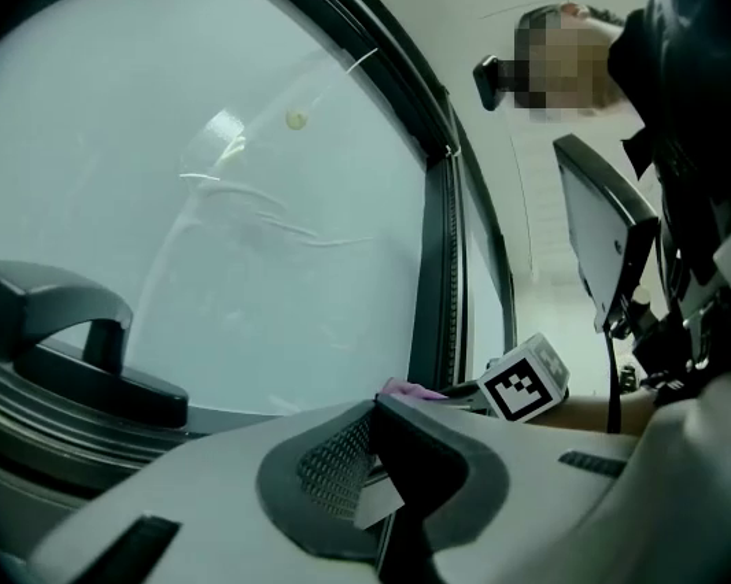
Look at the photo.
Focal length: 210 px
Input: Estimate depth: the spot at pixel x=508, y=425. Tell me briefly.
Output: I'd estimate 64 millimetres.
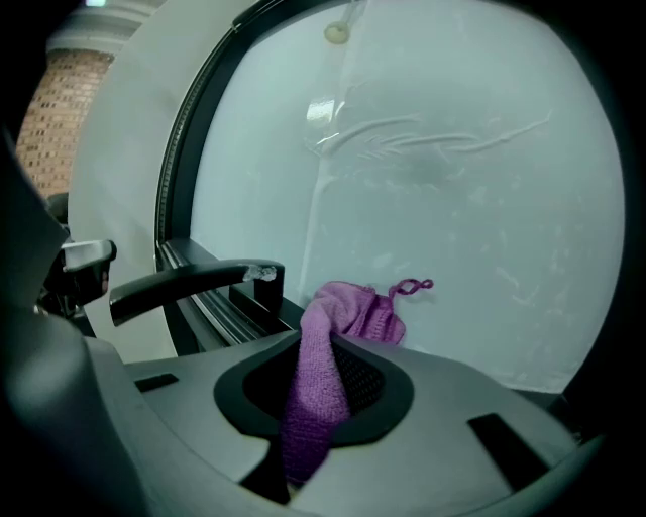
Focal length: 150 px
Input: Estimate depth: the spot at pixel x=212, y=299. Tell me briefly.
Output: I'd estimate 153 millimetres.
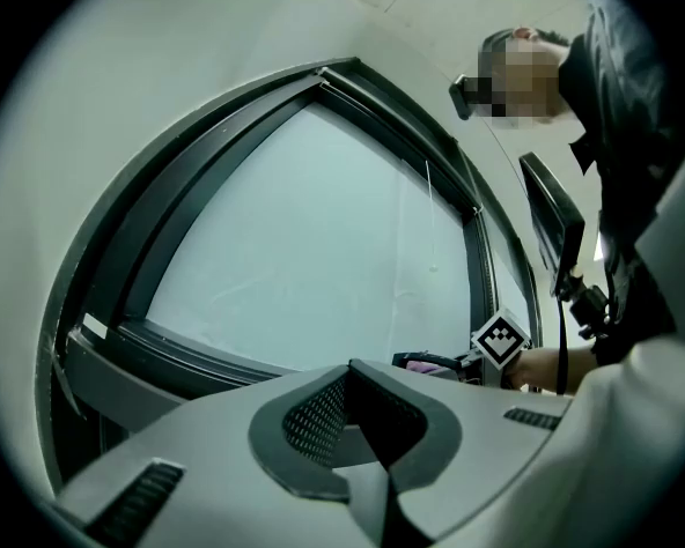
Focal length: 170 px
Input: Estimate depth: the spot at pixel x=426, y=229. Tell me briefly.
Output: I'd estimate 531 millimetres.
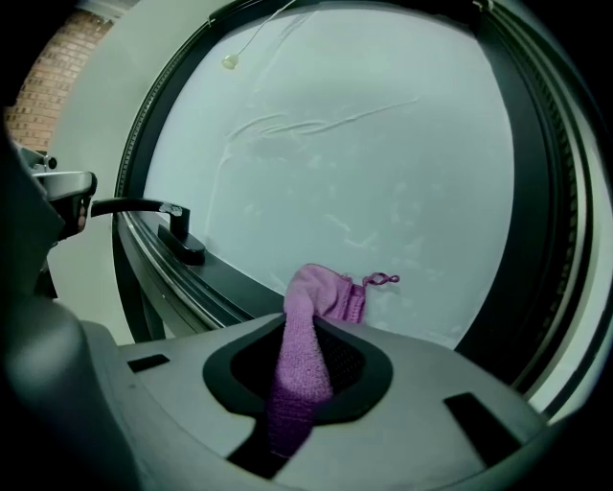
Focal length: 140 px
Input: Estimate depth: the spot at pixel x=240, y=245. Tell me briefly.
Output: I'd estimate 179 millimetres.
